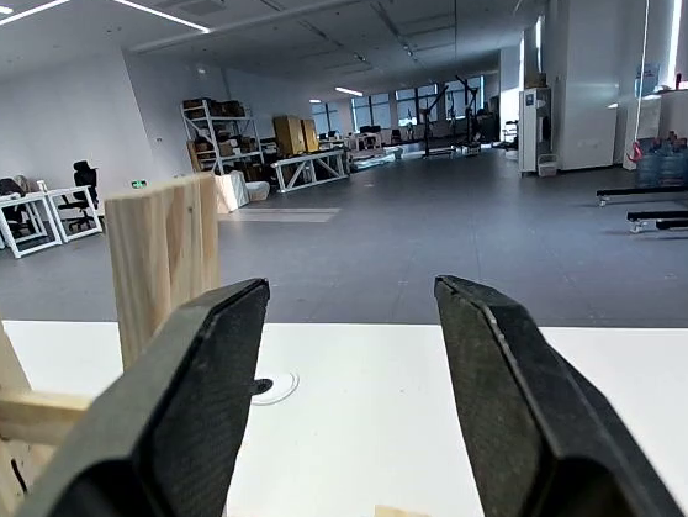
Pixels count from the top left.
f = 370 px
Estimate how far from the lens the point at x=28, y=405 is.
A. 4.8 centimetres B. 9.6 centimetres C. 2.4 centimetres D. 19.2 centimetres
D
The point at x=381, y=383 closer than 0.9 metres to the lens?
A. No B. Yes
B
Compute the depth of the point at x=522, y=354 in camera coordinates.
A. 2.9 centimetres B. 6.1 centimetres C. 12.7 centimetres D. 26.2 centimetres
B
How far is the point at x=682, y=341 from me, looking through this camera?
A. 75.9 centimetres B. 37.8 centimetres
B
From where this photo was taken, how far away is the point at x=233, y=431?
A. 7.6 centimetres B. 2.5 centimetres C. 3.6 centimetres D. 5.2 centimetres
A
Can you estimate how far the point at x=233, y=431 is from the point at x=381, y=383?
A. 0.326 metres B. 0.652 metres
A
